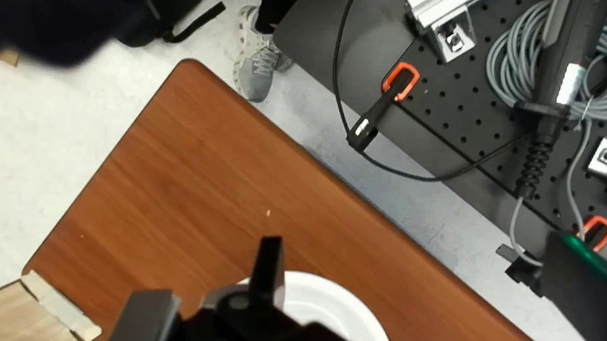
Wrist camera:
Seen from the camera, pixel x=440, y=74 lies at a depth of 0.536 m.
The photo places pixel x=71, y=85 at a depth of 1.542 m.
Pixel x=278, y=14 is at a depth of 1.231 m.
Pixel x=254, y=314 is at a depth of 0.109 m.
